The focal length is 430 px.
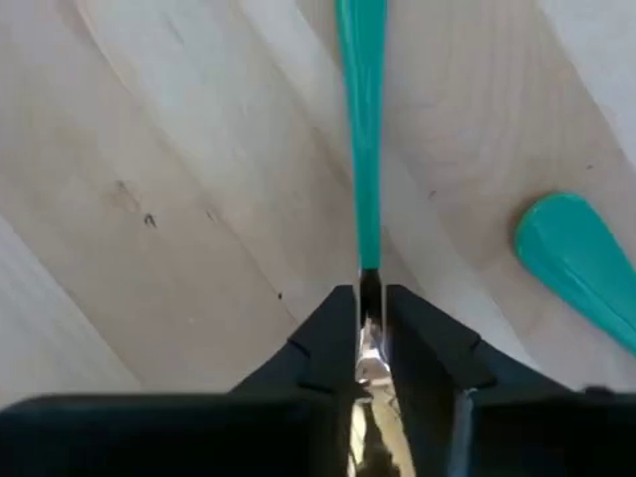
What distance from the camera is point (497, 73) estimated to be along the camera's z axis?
109 millimetres

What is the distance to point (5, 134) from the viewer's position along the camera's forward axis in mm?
117

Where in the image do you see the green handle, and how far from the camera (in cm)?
[363,146], 11.0 cm

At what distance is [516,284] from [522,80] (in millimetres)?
54

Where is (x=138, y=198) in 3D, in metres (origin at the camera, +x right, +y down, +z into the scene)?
(-0.049, -0.011, 0.118)

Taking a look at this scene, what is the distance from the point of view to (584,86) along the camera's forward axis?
0.355 feet

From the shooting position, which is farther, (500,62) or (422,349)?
(500,62)

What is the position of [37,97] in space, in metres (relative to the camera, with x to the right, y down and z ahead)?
(-0.074, -0.037, 0.115)

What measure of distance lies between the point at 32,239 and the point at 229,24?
8.0 cm

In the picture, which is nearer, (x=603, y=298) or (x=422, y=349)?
(x=422, y=349)

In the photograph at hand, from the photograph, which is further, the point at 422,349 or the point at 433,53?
the point at 433,53

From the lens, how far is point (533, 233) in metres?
0.112

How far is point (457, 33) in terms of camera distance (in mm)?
108

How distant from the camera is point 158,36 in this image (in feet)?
0.365

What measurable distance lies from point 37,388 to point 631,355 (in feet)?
0.564

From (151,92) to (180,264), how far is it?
46 millimetres

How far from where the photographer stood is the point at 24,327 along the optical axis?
125 mm

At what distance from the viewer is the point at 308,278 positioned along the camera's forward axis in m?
0.119
